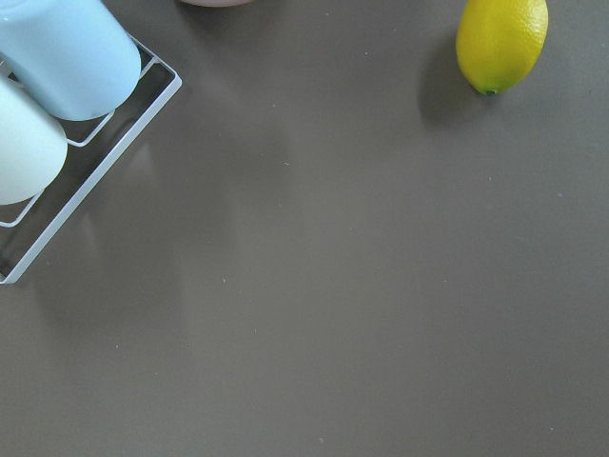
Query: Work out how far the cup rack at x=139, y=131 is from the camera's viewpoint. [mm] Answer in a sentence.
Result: The estimated depth of the cup rack at x=139, y=131 from the camera is 380 millimetres.
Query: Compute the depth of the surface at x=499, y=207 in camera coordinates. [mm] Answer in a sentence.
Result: In this image, the depth of the surface at x=499, y=207 is roughly 365 millimetres.
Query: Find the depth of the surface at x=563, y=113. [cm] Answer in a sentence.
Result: The z-distance from the camera to the surface at x=563, y=113 is 37.0 centimetres.
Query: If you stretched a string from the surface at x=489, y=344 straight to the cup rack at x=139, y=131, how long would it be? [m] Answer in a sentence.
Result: In the real scene, the surface at x=489, y=344 and the cup rack at x=139, y=131 are separated by 0.341 metres, point to point.
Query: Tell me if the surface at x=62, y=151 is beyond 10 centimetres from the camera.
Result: yes
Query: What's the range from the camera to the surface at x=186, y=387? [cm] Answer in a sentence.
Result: The surface at x=186, y=387 lies at roughly 36.2 centimetres from the camera.
